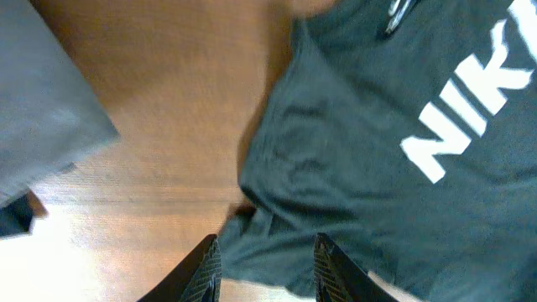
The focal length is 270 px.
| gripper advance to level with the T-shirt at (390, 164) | 0.193 m |
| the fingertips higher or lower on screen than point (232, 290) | Higher |
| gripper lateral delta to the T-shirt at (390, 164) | Right: 0.134 m |
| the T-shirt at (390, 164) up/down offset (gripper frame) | Down: 0.073 m |
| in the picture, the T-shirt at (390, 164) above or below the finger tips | Above |
